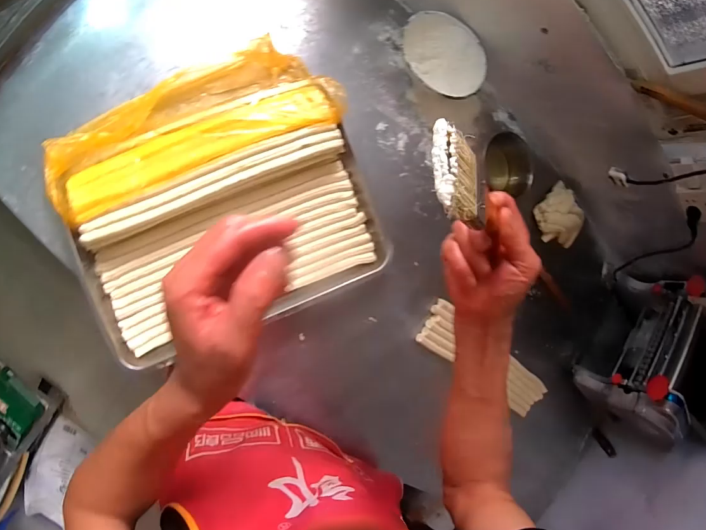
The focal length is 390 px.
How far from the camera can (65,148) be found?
17.30 inches

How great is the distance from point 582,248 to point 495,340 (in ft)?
2.485

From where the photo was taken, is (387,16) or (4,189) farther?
(387,16)

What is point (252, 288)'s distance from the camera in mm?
210

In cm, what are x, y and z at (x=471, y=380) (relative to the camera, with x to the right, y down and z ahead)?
(12.4, 12.2, 38.1)

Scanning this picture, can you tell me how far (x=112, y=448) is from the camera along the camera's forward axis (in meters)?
0.248

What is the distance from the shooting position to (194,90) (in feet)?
1.796

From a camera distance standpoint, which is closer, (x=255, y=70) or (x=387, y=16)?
(x=255, y=70)

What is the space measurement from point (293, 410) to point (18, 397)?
103.1 cm

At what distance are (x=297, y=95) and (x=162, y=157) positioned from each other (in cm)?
22.7

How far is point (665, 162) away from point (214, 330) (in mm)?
823

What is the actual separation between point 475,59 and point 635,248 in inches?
25.58

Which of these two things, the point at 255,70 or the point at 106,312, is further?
the point at 255,70

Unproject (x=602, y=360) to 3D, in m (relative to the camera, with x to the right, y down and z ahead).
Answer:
(0.729, 0.290, 0.947)

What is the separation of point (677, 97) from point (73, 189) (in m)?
1.060

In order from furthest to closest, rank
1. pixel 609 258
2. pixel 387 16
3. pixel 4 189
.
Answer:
1. pixel 609 258
2. pixel 387 16
3. pixel 4 189

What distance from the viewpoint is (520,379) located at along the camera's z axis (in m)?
0.838

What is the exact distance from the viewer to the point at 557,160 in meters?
0.825

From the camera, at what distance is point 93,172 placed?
0.475 m

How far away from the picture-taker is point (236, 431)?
1.600ft

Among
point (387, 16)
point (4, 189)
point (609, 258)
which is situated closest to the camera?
point (4, 189)

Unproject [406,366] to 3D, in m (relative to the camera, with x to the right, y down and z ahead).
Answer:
(0.104, 0.197, 0.734)

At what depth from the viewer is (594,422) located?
0.993 m
